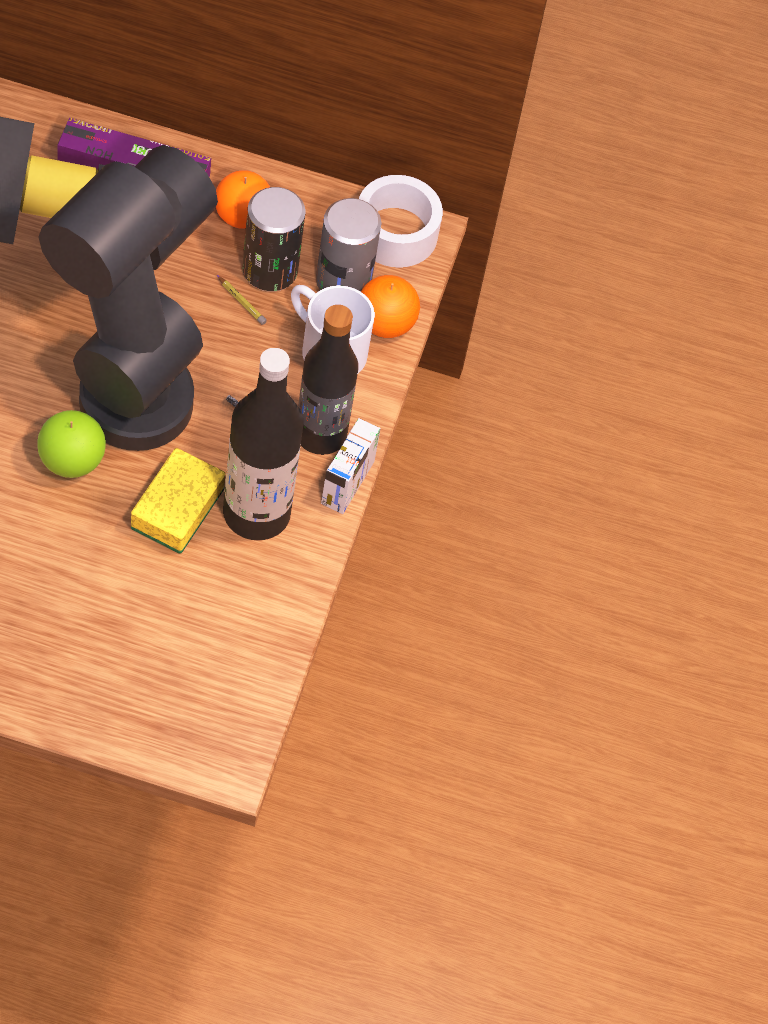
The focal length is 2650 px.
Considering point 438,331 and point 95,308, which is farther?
point 438,331

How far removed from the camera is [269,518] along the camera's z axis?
9.519 ft

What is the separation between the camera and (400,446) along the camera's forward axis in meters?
3.87

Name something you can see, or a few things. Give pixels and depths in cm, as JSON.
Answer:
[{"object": "can", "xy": [348, 244], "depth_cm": 301.5}]

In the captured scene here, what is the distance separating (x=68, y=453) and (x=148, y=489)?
0.314 feet

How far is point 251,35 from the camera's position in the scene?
343.8 cm

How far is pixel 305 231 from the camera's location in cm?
316.4

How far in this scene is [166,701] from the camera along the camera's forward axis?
2826 mm

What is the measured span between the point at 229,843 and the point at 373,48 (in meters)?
1.06

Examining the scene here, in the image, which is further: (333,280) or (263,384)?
(333,280)

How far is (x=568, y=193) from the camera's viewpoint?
414.0cm

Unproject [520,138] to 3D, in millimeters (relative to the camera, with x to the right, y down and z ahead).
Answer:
(215, -589, 4187)

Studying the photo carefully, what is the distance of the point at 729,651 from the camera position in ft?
12.30

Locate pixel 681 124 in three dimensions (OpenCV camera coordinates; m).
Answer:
(0.475, -0.619, 4.235)

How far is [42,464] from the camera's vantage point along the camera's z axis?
2961mm

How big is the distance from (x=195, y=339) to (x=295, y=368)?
0.18m

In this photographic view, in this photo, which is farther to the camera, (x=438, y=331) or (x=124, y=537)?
(x=438, y=331)

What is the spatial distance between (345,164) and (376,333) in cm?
59.7
